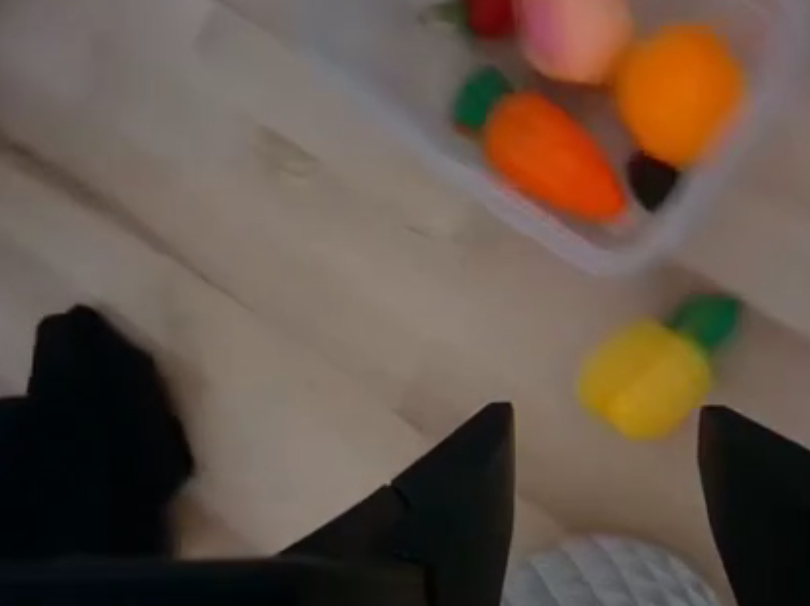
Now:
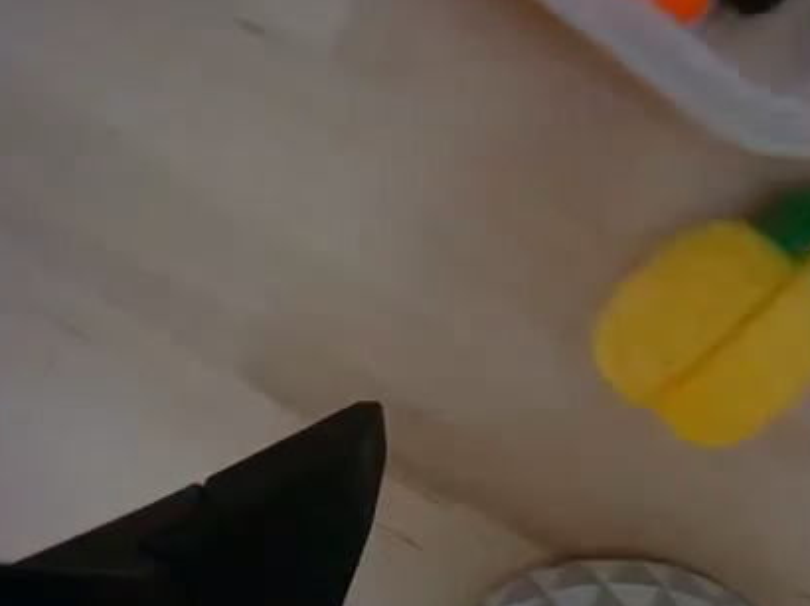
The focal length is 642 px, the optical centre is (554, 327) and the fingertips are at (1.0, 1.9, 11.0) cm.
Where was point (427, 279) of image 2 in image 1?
[496, 355]
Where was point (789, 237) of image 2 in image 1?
[673, 324]
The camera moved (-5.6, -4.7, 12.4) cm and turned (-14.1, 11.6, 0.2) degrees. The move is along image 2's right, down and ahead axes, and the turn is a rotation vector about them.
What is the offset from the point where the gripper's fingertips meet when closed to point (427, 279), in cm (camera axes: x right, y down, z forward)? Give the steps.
Match in image 1: (496, 355)
Lens distortion: small
With the camera's turn undone = (496, 355) rotated by (14.1, -11.6, -0.2) degrees = (357, 193)
Shift in y = 193 - 279 = -86 px
Pixels from centre = 193 - 327 = -134 px
Depth = (focal length * move down - pixels from centre * move ahead) / shift = (642 * (-4.7) - (-134) * 12.4) / (-86) = (-3017.4 - (-1661.6)) / (-86) = -1355.8 / (-86) = 15.8 cm
Right of the camera = (x - centre x) * depth / focal length = (427 - 554) * 15.8 / 642 = -3.1 cm
Down from the camera = (y - centre y) * depth / focal length = (279 - 327) * 15.8 / 642 = -1.2 cm
From the fingertips = (right, down, depth) - fingertips = (-3.1, -1.2, 15.8) - (1.0, 1.9, 11.0) = (-4.1, -3.1, 4.8) cm
Would closing now pinch that exact spot? no
